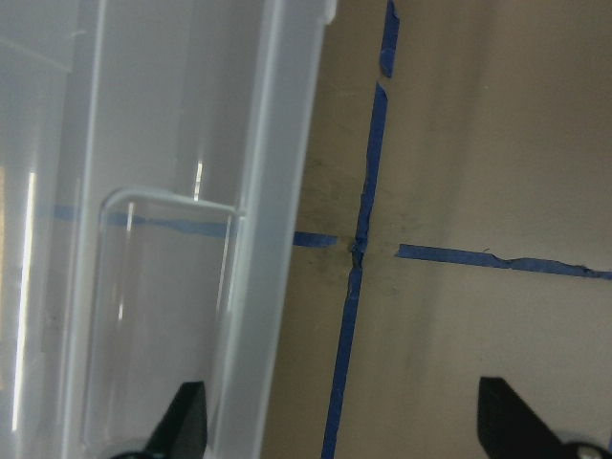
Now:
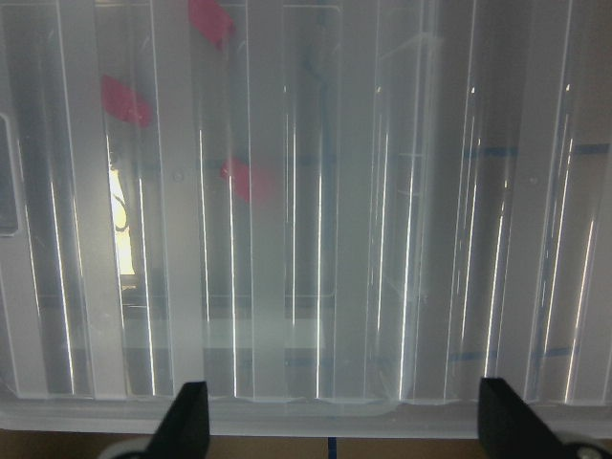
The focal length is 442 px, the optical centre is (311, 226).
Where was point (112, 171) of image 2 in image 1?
out of view
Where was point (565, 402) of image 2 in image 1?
out of view
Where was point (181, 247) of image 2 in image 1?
out of view
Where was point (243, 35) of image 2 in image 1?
out of view
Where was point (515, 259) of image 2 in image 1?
out of view
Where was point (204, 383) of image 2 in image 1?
on the gripper
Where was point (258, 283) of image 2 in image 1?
out of view
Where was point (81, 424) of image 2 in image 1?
out of view
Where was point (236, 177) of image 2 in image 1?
out of view
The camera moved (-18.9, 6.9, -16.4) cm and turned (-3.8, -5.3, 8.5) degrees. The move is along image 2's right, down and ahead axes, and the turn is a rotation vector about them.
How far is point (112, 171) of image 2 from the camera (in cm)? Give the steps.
Same point in image 1: out of view, so can't triangulate
Estimated depth: about 30.9 cm
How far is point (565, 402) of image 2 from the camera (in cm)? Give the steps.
Same point in image 1: out of view, so can't triangulate
Estimated depth: about 34.1 cm
